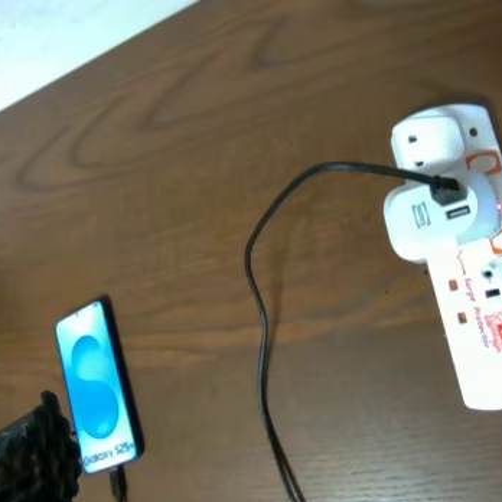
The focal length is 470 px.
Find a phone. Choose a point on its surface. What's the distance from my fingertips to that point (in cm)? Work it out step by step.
Where the fingertips would meet: pixel (287, 429), depth ≈ 9.5 cm
Phone: pixel (101, 403), depth ≈ 45.1 cm
Ahead = object depth - fingertip depth = 45.1 - 9.5 = 35.6 cm
Right of the fingertips ≈ -18.1 cm
Down from the fingertips ≈ 10.6 cm
Total distance = sqrt(ahead^2 + right^2 + down^2) = sqrt(35.6^2 + (-18.1)^2 + 10.6^2) = 41.3 cm
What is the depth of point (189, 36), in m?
0.470
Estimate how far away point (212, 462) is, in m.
0.402
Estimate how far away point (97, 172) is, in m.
0.503
